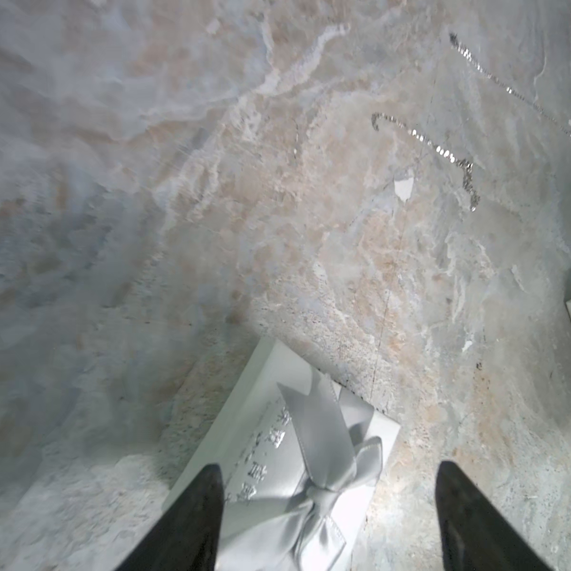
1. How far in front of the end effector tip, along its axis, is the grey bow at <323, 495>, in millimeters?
17 mm
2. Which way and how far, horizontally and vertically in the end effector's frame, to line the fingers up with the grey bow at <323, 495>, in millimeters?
left by 2 mm and down by 37 mm
